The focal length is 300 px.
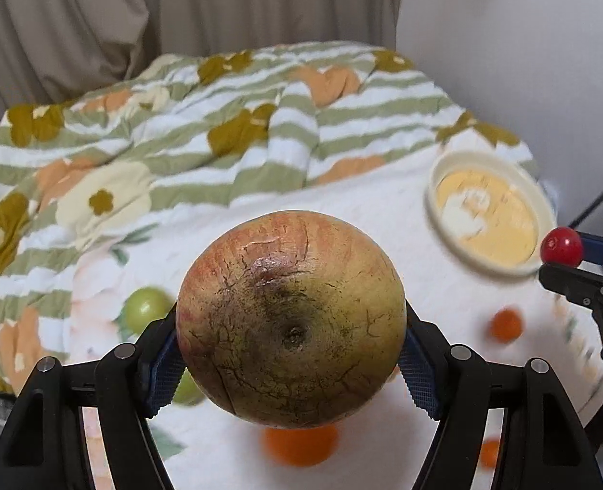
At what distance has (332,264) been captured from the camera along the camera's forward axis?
0.074 metres

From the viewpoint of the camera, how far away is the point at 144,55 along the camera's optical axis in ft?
3.133

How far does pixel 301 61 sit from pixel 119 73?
0.794 metres

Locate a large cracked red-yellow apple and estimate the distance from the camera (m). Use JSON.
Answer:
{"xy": [292, 320], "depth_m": 0.071}

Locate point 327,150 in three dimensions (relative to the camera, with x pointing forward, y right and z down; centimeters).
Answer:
(68.8, 6.3, -22.7)

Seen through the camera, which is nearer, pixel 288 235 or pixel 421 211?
pixel 288 235

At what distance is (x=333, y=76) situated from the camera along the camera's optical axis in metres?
0.822

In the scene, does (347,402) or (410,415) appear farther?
(410,415)

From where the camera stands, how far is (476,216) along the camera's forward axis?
1.097 ft

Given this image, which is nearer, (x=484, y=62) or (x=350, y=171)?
(x=350, y=171)

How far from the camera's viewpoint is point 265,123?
687 mm

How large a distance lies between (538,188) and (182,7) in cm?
132.7

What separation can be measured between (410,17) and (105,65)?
134.2 centimetres

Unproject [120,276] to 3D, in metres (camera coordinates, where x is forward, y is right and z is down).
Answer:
(0.305, -0.214, 0.042)

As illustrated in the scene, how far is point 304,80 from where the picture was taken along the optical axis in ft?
2.569

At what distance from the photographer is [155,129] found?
713 millimetres

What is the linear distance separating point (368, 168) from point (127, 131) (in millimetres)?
686

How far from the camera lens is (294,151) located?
1.935 ft
